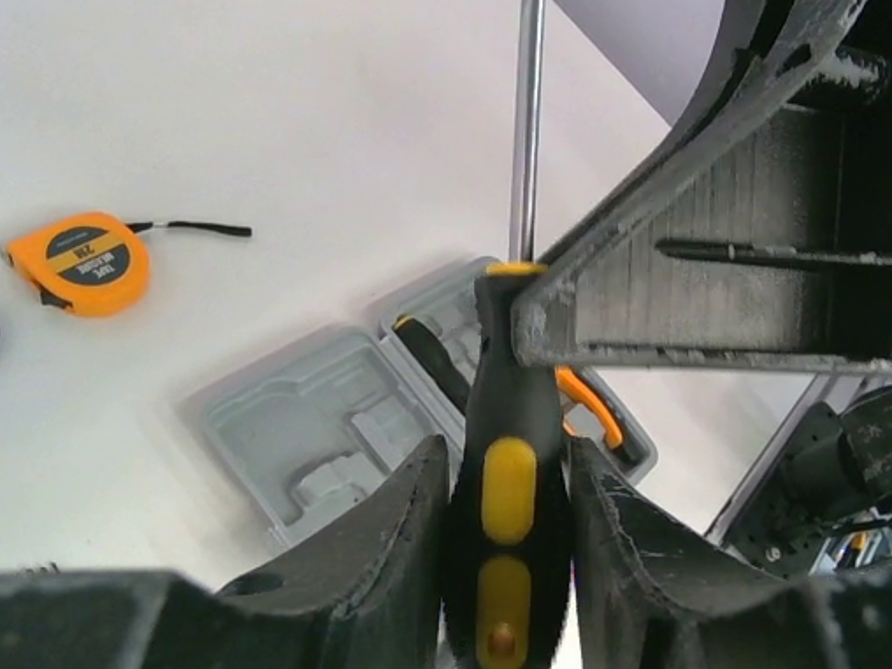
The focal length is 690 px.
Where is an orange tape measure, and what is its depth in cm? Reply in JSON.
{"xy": [85, 260], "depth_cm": 38.2}
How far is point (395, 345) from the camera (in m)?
0.45
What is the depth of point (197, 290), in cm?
42.5
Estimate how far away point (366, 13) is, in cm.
62.0
